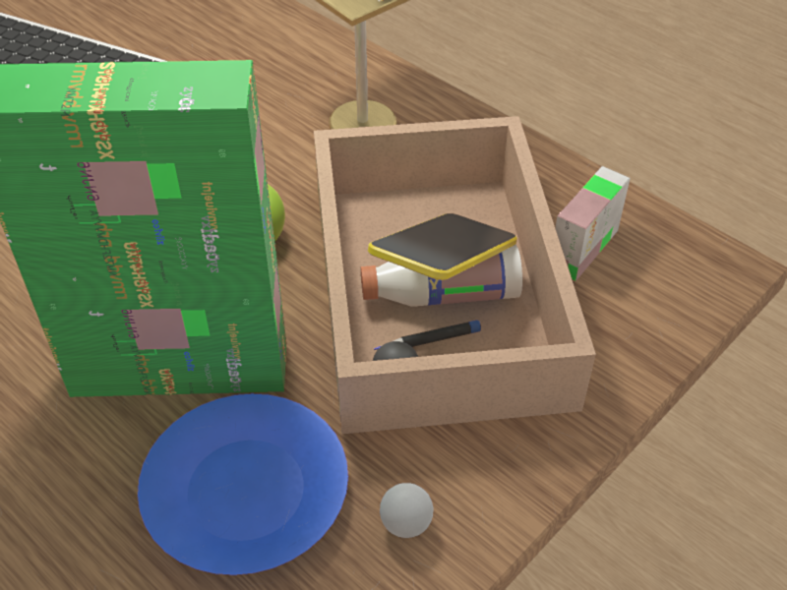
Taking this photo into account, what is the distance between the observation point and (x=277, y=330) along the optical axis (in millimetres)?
797

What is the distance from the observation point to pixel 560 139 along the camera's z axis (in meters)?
2.515

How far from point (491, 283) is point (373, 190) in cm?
19.3

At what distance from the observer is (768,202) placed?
2.359 meters

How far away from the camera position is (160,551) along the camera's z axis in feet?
2.441

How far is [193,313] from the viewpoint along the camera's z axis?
30.13 inches

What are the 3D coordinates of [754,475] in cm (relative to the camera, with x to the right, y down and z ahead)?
(66.8, 33.4, 185.4)

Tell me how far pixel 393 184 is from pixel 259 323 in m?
0.284

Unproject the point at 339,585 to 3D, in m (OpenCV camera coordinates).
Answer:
(-0.039, 0.211, 0.726)

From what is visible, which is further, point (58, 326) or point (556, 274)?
point (556, 274)

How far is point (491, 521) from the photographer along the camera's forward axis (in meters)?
0.761

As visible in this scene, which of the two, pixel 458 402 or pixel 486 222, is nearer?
pixel 458 402

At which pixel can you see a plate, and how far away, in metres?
[242,484], 0.778 metres

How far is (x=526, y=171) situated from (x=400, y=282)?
162 millimetres

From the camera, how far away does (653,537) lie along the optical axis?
69.60 inches

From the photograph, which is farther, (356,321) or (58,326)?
(356,321)

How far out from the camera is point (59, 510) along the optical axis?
0.767 meters

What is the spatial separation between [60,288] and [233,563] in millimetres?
239
